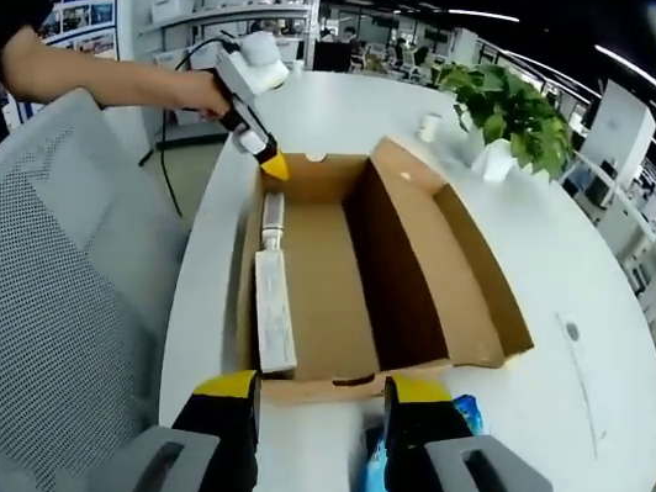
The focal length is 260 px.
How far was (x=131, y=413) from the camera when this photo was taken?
165 mm

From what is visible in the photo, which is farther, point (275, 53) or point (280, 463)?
point (275, 53)

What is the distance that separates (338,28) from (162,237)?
5.96 metres

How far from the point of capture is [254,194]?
286mm

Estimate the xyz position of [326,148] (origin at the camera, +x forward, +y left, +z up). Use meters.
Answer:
(0.544, 0.003, 0.214)

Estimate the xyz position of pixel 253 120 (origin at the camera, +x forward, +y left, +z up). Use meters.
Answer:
(0.286, 0.091, 0.156)

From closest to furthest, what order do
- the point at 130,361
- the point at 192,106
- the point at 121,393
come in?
the point at 121,393, the point at 130,361, the point at 192,106

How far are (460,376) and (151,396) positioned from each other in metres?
0.34

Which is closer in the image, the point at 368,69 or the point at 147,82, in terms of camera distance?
the point at 147,82

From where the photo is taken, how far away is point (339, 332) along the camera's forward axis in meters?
0.26

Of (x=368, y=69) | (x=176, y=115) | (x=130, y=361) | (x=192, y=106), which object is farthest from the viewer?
(x=368, y=69)

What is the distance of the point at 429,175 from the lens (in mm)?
393

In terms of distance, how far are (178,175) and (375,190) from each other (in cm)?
200.5

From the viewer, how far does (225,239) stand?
0.34 m

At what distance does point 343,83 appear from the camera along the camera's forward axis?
1100mm

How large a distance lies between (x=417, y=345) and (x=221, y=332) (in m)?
0.20

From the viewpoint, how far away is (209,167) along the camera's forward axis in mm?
1907

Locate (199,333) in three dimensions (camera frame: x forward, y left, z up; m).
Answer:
(0.243, 0.137, -0.093)

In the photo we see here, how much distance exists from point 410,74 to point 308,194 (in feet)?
18.14

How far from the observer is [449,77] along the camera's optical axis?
1.583 feet

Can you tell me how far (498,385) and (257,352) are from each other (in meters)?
0.28

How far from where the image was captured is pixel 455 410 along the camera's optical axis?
70mm

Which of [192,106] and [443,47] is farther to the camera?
[443,47]
